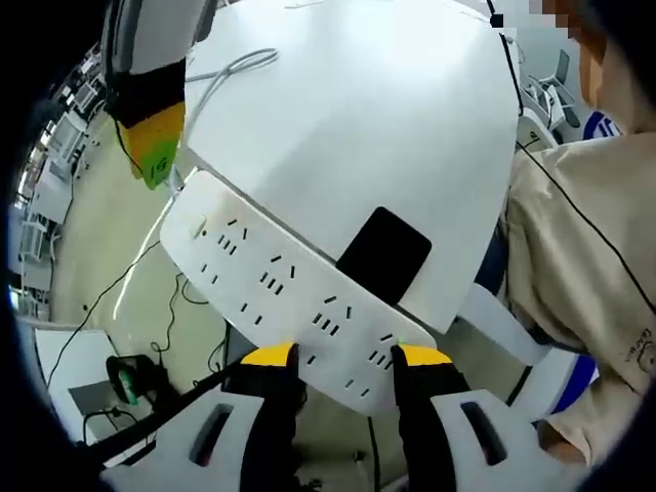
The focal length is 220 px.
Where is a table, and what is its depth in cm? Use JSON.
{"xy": [390, 123], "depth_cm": 17.1}
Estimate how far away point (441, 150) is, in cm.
16.8
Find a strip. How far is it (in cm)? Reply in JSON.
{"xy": [292, 297], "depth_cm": 12.5}
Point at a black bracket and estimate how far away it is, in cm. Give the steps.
Pixel: (384, 256)
Edges: (357, 235), (415, 276)
Span in the image = √((415 - 357)² + (276 - 235)²) = 71 px
Physical span ≈ 5.0 cm
Depth = focal length · physical span / span in the image = 220 · 5.0 / 71 = 15.5 cm
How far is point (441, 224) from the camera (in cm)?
15.2
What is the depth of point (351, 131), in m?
0.167
